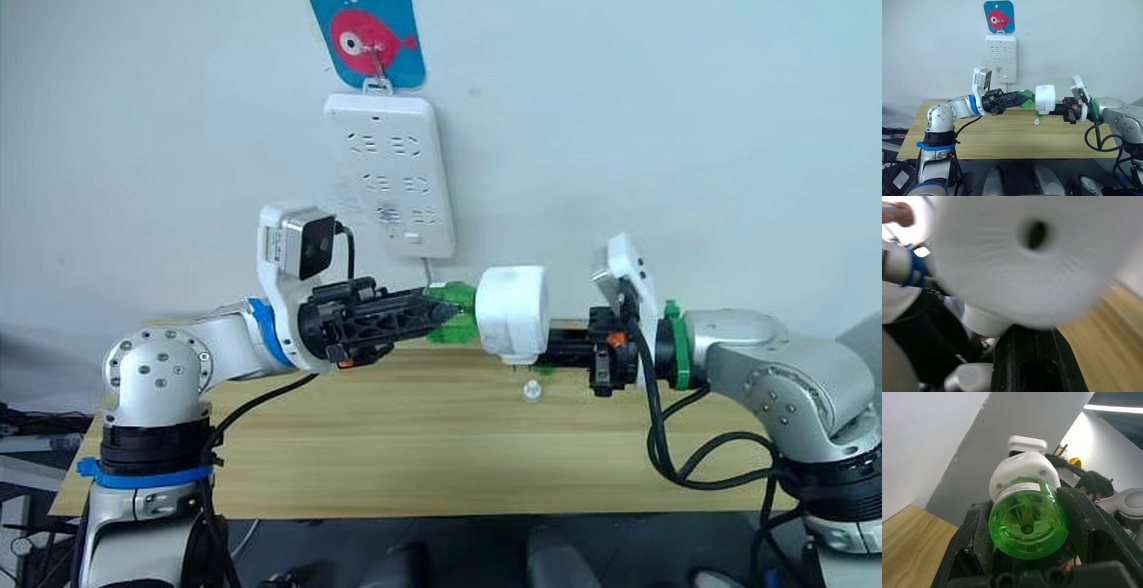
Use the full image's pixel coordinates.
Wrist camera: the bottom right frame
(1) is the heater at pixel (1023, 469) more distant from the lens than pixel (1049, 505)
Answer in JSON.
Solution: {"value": true}
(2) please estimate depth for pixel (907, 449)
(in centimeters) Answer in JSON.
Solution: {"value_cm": 27.5}
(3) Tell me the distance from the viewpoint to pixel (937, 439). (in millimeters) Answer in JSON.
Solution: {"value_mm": 359}
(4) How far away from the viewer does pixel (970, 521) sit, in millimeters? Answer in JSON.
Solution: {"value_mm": 76}
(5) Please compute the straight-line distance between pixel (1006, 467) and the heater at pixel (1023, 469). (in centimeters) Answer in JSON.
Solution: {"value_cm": 1.3}
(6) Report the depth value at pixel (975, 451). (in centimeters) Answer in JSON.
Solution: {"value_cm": 56.0}
